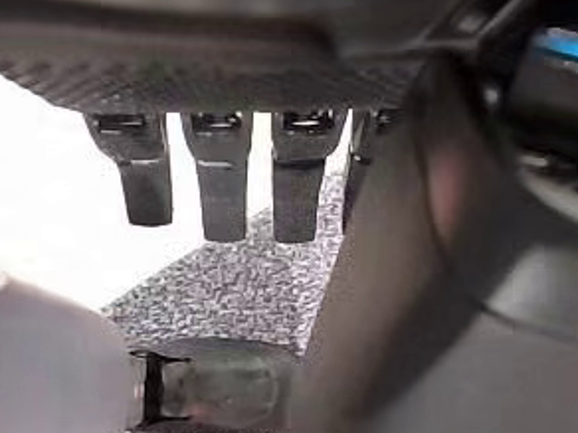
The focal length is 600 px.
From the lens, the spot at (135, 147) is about 0.140 m away.
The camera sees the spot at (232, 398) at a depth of 0.383 m.
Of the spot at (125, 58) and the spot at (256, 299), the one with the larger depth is the spot at (256, 299).
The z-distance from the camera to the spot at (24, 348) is 0.137 m.
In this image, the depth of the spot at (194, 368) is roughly 0.385 m.
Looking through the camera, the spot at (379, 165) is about 0.072 m away.
